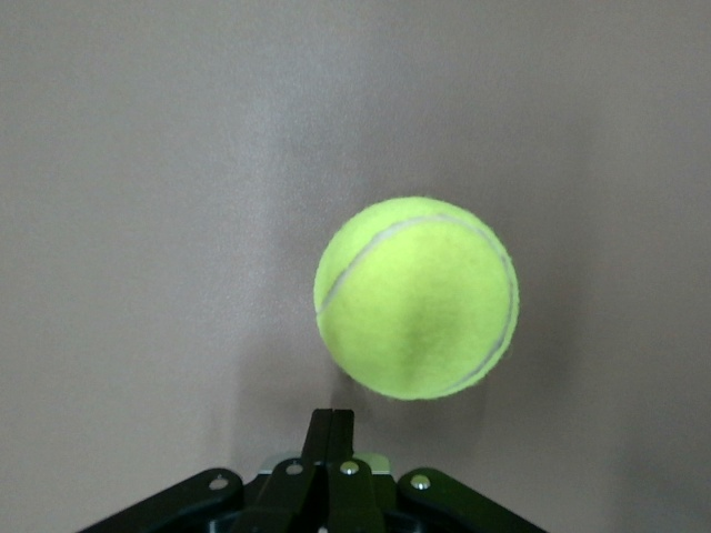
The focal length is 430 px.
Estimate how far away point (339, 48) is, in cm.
16.4
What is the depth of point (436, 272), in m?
0.127
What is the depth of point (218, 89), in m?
0.164
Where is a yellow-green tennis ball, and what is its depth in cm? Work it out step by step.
Position in the image: (416, 288)
Edge pixels: (314, 298), (518, 298)
Size in the image = 518 - 314 = 204 px
True size ≈ 6.5 cm
Distance = focal length · true size / size in the image = 430 · 6.5 / 204 = 13.7 cm
